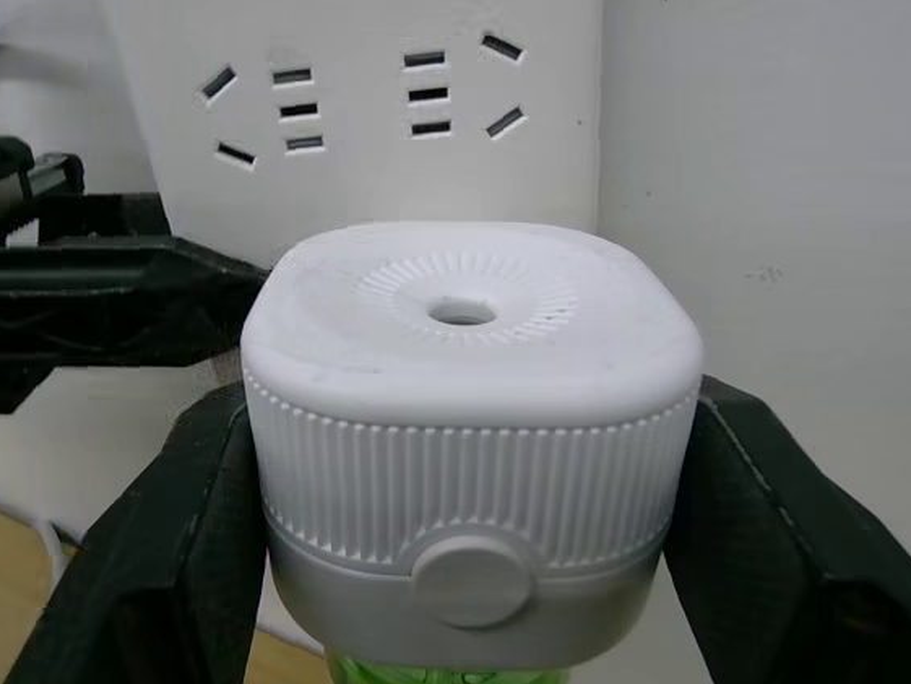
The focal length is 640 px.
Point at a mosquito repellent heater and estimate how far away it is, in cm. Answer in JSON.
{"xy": [465, 419], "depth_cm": 6.4}
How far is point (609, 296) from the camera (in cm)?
8.4
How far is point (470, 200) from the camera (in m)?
0.117
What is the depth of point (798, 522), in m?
0.061
